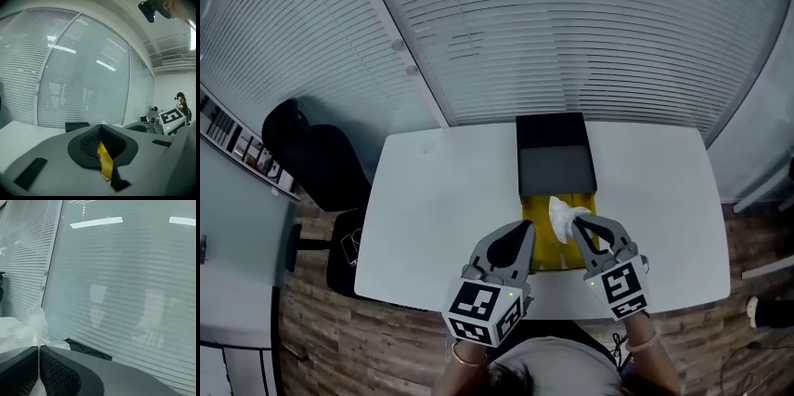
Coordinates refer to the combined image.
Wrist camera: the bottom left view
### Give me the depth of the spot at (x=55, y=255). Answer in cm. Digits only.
61.1

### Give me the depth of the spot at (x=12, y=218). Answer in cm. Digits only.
82.4

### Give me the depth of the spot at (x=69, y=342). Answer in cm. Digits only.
44.2

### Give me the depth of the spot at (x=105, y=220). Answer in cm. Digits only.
53.1

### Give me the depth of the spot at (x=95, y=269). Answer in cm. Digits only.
53.9

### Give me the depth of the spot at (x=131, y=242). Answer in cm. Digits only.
49.5

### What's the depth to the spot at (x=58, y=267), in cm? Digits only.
59.9

